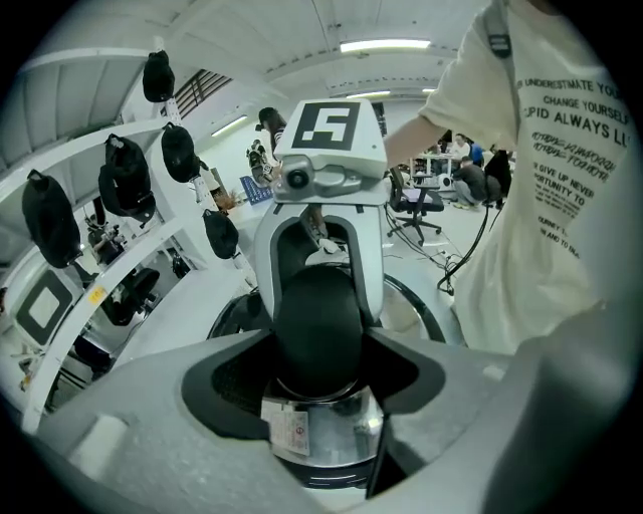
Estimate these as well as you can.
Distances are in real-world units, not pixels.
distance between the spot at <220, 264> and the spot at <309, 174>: 108.3 centimeters
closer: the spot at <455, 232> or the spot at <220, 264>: the spot at <220, 264>
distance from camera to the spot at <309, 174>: 10.9 centimeters
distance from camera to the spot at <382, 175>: 11.0 centimeters
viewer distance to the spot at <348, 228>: 11.7 centimeters
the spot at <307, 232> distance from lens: 15.0 centimeters
